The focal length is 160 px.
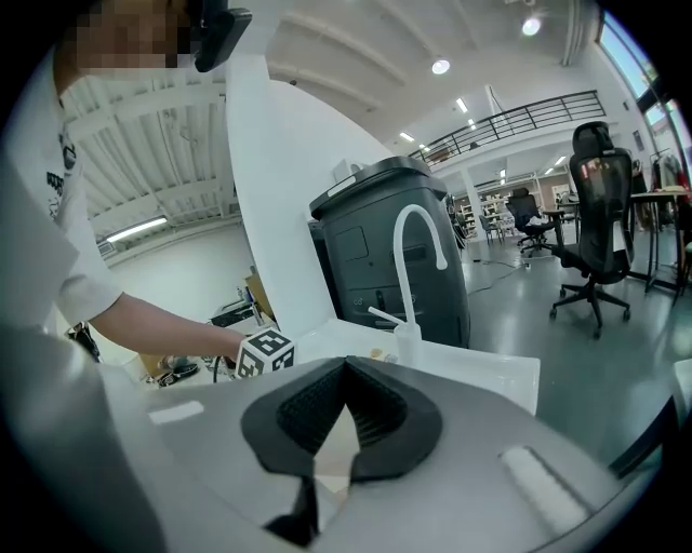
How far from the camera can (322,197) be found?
0.575 meters

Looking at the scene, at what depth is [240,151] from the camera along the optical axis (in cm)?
51.9

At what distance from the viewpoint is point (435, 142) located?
12.405 ft

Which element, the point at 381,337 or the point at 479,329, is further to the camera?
the point at 479,329

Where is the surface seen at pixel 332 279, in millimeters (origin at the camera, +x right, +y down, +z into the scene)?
(-80, 11, 834)

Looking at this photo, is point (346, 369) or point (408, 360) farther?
point (408, 360)

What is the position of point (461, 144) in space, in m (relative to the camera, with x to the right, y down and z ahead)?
(3.297, -3.892, 3.414)

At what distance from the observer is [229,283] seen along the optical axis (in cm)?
311.4

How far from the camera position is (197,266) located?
2737mm

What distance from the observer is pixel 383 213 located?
532mm

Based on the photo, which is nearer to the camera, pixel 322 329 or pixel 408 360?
pixel 408 360

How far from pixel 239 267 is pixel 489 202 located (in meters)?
6.533

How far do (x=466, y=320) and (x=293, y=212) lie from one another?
33.32 inches

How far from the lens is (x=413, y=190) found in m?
0.472

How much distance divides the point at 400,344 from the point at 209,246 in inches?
160.89

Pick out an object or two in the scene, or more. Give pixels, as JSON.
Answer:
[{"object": "office chair", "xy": [595, 217]}, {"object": "dark grey bin", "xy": [389, 243]}]

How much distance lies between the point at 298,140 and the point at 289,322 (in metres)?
2.001

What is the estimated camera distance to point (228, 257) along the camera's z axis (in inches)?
122.38
